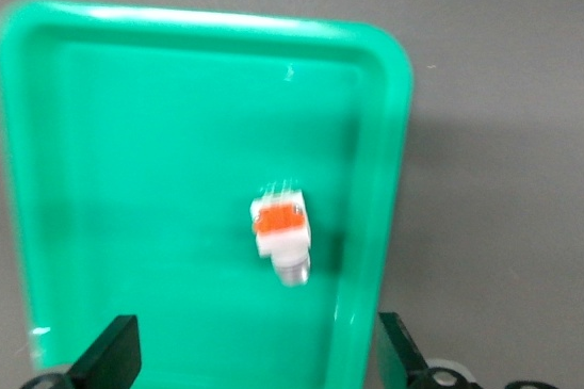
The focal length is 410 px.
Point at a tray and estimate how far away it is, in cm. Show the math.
Pixel: (101, 191)
Opposite edges: (11, 207), (388, 235)
Size in pixels = √((388 - 11)² + (235 - 207)²) = 378 px
Actual size ≈ 27.0 cm
Depth = focal length · actual size / size in pixels = 410 · 27.0 / 378 = 29.3 cm
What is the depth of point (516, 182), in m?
0.299
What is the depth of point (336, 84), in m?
0.283
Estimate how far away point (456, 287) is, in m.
0.328
